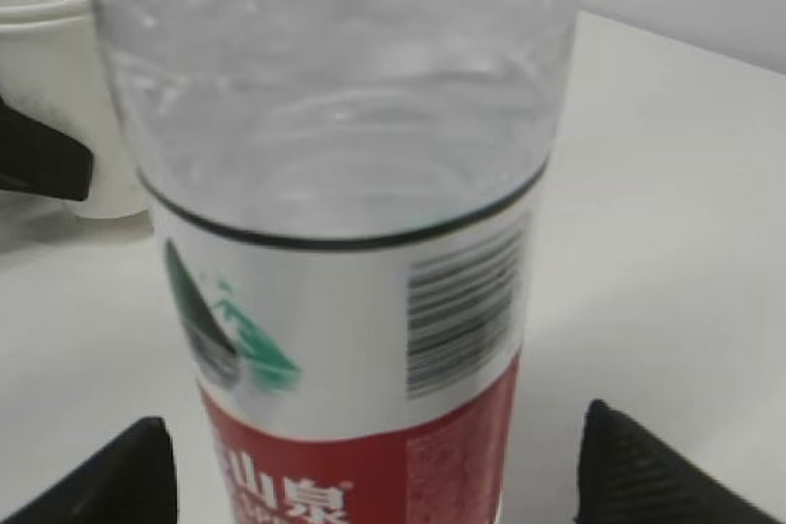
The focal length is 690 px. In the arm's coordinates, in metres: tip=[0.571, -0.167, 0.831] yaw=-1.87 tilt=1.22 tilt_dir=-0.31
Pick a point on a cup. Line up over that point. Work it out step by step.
Cup: at (57, 112)
Where the gripper would land: (377, 460)
Offset right in the picture ~ -0.119 m
Offset up in the picture ~ 0.181 m
Picture right, in the arm's axes = (cos(yaw), sin(yaw)) = (cos(-1.87), sin(-1.87)) = (-0.295, -0.956)
Picture up, in the arm's axes = (-sin(yaw), cos(yaw)) = (0.956, -0.295)
Move = offset right * picture right + offset up * picture up = -0.119 * (-0.295, -0.956) + 0.181 * (0.956, -0.295) = (0.208, 0.060) m
New position = tip + move = (0.571, -0.167) + (0.208, 0.060) = (0.779, -0.107) m
Distance to move = sqrt(0.208**2 + 0.060**2) = 0.216 m
Lined up before the move (within 0.02 m)? 0.216 >= 0.02, so no
